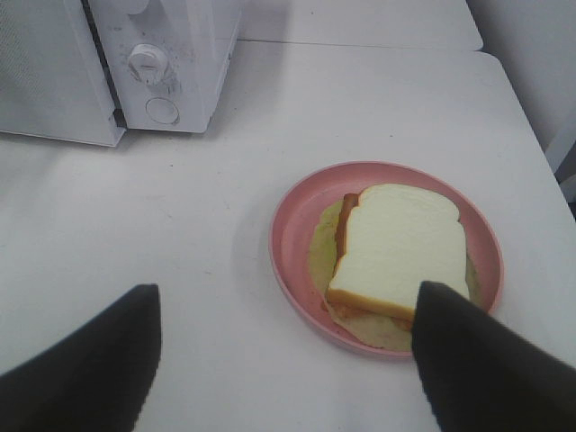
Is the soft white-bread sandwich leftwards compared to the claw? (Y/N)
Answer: N.
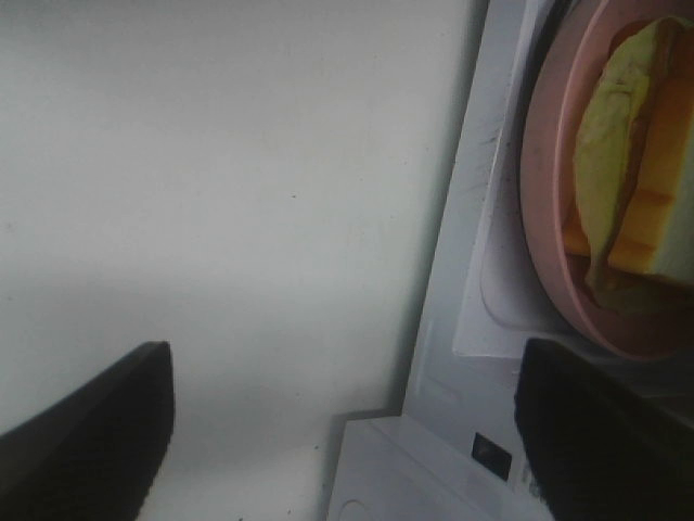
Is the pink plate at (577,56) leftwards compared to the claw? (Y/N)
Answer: N.
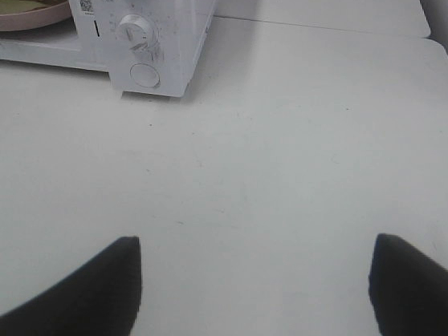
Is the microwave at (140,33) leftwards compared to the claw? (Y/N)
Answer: Y.
